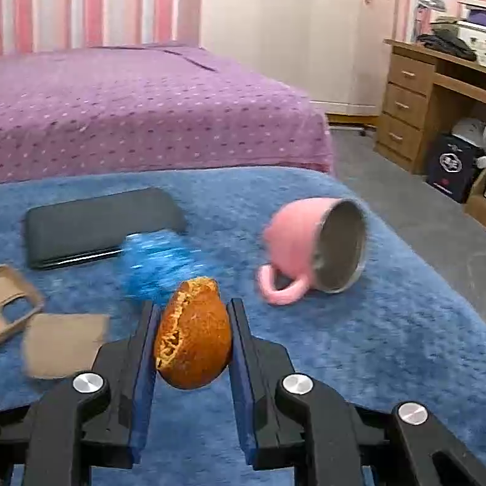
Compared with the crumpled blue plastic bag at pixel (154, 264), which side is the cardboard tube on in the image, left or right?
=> left
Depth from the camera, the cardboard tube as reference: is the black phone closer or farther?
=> farther
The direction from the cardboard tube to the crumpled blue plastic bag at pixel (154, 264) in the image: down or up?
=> up
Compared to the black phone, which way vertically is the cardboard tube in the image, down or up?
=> down
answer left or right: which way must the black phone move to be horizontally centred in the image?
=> right
